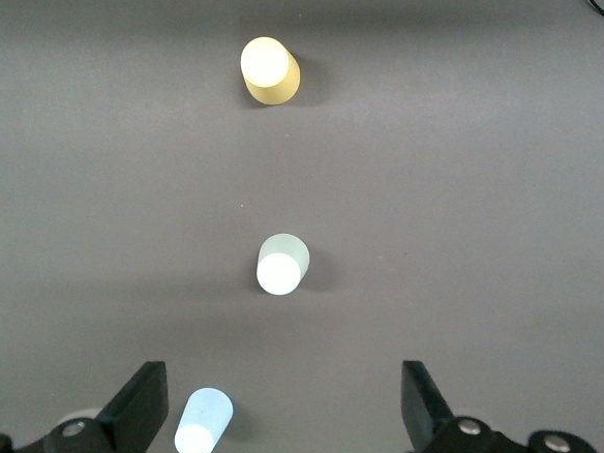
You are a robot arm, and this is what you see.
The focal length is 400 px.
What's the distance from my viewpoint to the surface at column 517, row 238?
Estimated at 57.6 cm.
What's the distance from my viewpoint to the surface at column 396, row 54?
Estimated at 54.2 cm.
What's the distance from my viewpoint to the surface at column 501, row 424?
Estimated at 62.8 cm.
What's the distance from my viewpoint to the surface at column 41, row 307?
Estimated at 62.7 cm.
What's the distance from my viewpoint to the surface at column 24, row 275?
Estimated at 61.9 cm.
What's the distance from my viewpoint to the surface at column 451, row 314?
Estimated at 60.0 cm.
